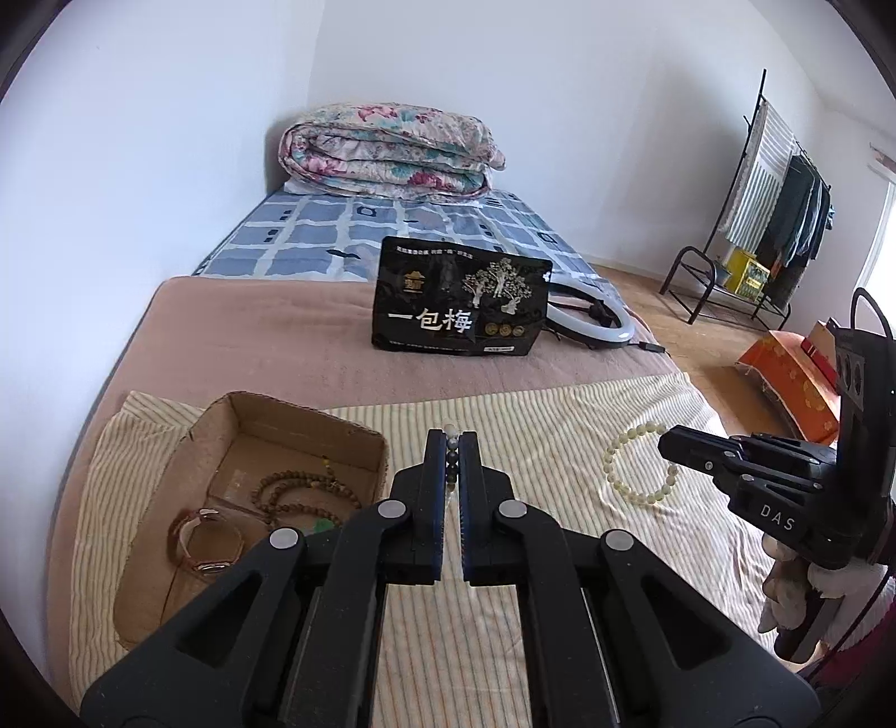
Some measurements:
(1) Check this for me: is the black snack bag located at 443,297 narrower than 0.36 m?
Solution: Yes.
(2) With the striped cloth located at 465,633 as the reference, is the black snack bag located at 443,297 down or up on screen?
Solution: Up.
(3) What depth direction, closer to the camera or farther from it, takes the striped cloth located at 465,633 to the black snack bag located at 443,297?
Solution: Farther.
